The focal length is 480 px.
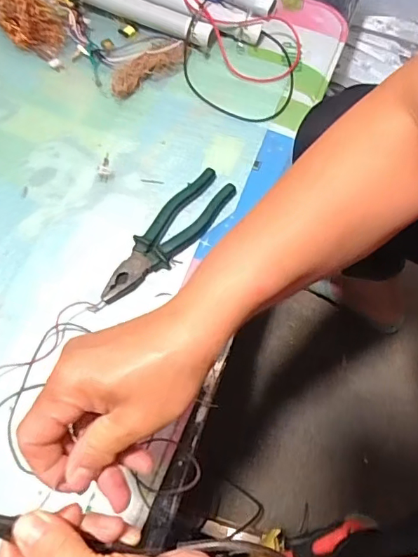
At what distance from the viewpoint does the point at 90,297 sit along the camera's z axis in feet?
1.782

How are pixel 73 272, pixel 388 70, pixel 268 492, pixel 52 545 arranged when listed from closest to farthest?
pixel 52 545
pixel 73 272
pixel 268 492
pixel 388 70

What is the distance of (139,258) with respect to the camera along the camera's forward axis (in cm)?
53.6

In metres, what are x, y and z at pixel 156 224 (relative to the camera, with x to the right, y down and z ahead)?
(-0.059, -0.061, 0.542)

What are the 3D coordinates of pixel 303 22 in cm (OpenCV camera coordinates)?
(14.1, -38.3, 67.4)

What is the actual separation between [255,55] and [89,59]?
0.231 metres

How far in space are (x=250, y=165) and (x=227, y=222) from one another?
8.2 centimetres

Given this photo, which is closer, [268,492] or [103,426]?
[103,426]

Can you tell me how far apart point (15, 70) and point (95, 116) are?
137 millimetres

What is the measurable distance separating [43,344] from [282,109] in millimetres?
403

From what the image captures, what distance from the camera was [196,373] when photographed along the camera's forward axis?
27.8 cm

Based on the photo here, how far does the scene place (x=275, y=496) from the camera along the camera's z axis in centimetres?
74.2

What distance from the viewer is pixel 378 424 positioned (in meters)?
0.761

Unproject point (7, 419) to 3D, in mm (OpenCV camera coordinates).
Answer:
(-201, 138, 510)

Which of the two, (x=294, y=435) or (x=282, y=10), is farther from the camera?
(x=294, y=435)

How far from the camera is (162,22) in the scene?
62.8 centimetres

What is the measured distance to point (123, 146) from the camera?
597 mm

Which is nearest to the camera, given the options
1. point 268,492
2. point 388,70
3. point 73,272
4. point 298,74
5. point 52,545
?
point 52,545

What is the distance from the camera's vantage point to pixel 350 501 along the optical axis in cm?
73.2

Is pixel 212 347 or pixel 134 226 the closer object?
pixel 212 347

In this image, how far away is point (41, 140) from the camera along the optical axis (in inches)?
23.79

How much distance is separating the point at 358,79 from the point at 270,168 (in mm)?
326

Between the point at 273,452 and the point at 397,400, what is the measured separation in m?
0.208
